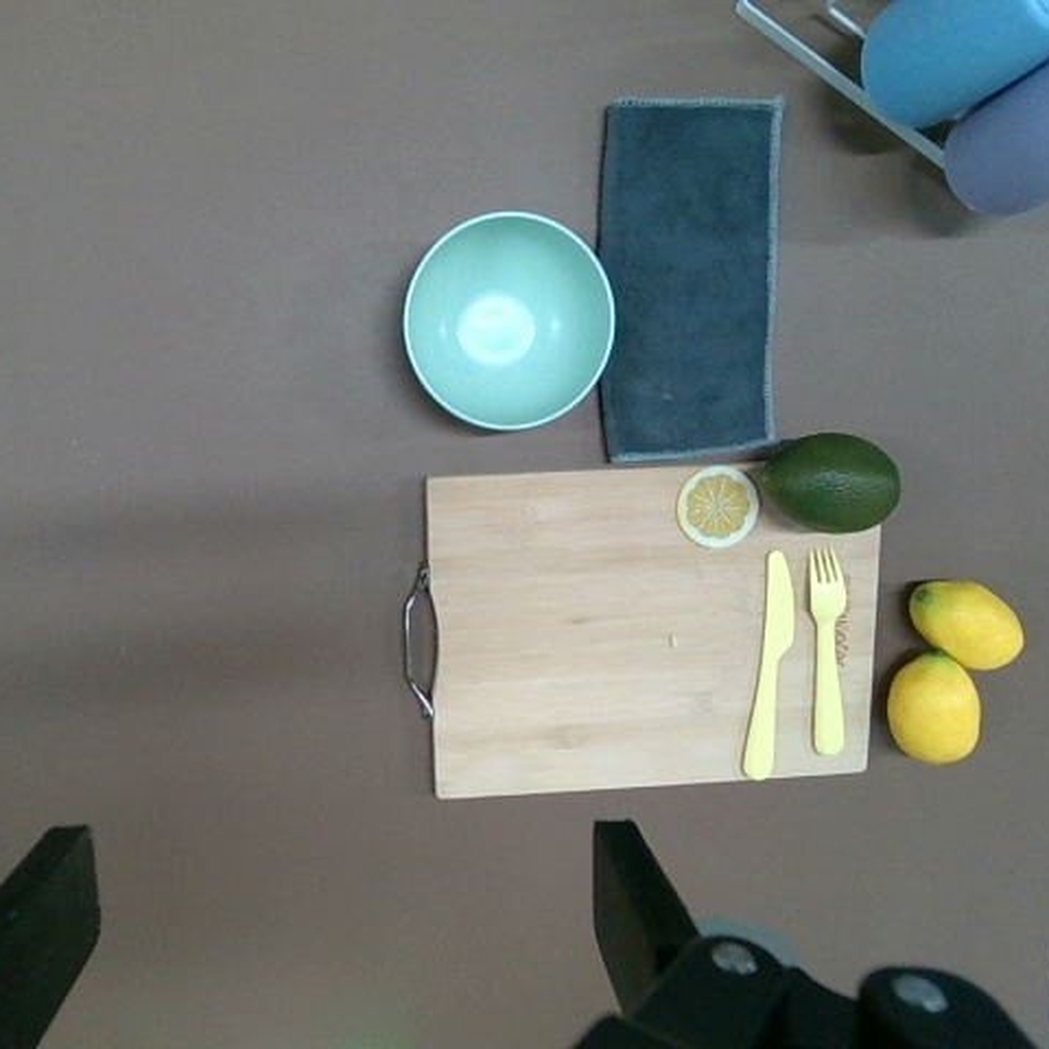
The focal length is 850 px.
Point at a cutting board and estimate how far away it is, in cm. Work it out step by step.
Position in the image: (599, 639)
Edge pixels: (439, 637), (874, 617)
Span in the image = √((874 − 439)² + (637 − 617)²) = 435 px
Physical span ≈ 32.0 cm
Distance = focal length × physical span / span in the image = 850 × 32.0 / 435 = 62.5 cm
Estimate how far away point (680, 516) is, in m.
0.593
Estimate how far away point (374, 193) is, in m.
0.559
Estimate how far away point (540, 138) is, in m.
0.560
